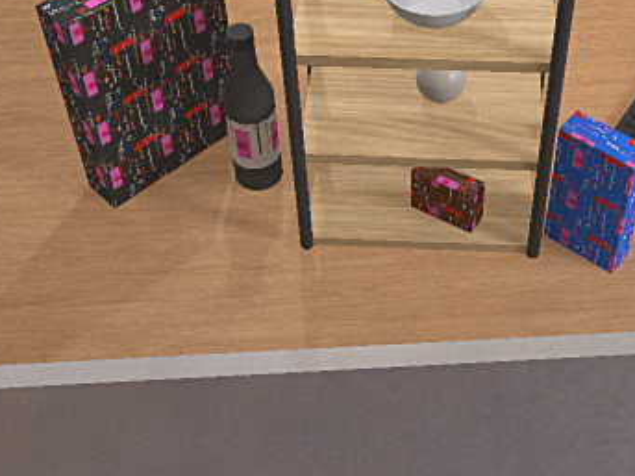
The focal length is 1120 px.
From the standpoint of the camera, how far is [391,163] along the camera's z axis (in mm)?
1214

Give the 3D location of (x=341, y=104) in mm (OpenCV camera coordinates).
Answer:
(27, -151, 1262)

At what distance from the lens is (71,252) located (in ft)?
4.431

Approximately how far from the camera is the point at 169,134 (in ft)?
4.526

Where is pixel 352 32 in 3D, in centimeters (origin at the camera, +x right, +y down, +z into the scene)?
(3.5, -20.8, 112.4)

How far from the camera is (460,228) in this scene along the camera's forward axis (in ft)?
4.329

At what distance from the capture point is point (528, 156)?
119.5cm

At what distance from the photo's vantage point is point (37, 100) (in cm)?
152.2

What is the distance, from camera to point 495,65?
1.090 m

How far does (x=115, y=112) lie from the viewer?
4.242ft

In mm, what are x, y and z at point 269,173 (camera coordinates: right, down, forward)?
(-58, -80, 1379)

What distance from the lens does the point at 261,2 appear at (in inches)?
64.26
